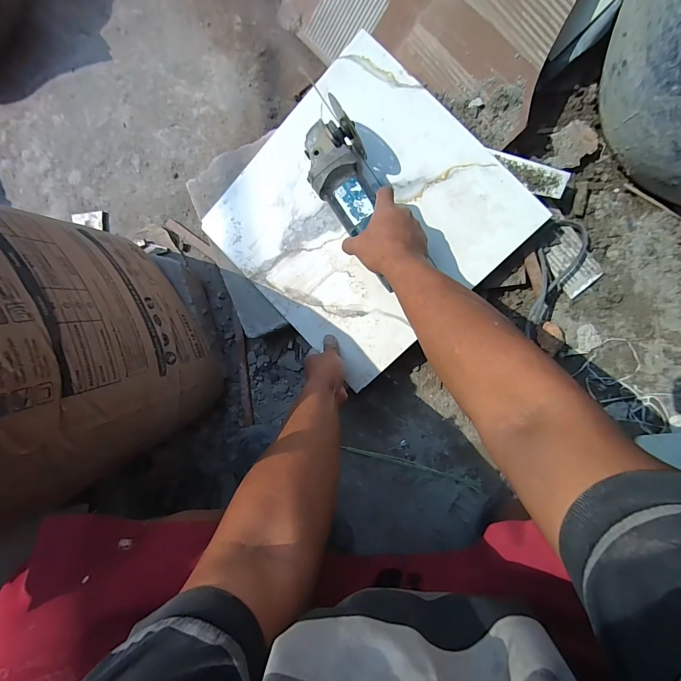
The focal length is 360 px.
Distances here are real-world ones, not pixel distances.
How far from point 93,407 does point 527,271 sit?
62.2cm

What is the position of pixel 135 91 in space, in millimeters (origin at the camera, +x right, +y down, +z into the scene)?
(-403, -491, 702)

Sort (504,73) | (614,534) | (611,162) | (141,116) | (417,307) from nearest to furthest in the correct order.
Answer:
(614,534)
(417,307)
(504,73)
(611,162)
(141,116)

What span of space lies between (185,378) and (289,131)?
418 mm

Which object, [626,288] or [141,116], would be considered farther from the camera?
[141,116]

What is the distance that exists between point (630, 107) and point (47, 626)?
29.78 inches

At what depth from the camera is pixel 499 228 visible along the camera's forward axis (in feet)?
1.739

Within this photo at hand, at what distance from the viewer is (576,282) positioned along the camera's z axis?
1.897ft

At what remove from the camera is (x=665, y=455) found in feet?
1.746

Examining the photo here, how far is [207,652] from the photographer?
19.4 cm

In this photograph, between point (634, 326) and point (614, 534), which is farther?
point (634, 326)

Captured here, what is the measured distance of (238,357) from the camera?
0.681 meters

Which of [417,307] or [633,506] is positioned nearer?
[633,506]

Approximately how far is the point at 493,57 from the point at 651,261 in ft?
1.276

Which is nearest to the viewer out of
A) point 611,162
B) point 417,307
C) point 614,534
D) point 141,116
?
point 614,534

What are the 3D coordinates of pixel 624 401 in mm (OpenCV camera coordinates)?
(460, 98, 577)

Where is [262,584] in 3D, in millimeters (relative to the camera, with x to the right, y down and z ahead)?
(-55, 170, 249)

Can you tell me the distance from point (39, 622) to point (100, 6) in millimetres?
1071

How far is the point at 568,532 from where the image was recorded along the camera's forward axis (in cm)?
20.2

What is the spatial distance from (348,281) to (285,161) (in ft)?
0.712

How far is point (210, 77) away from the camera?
69.1 centimetres

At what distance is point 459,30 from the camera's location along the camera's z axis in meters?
0.522

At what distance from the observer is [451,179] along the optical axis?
1.751 ft
